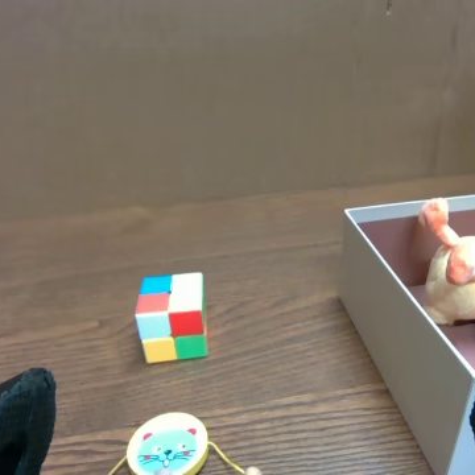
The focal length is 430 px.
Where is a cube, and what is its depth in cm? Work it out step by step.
Pixel: (169, 312)
Opposite edges: (168, 274), (174, 359)
Apparent size = sqrt((174 - 168)^2 + (359 - 274)^2) = 85 px
Actual size ≈ 6.7 cm
Distance from the camera = focal length * actual size / apparent size = 430 * 6.7 / 85 = 33.9 cm
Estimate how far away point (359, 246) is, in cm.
33.5
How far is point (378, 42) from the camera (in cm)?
55.0
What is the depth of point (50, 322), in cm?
38.7
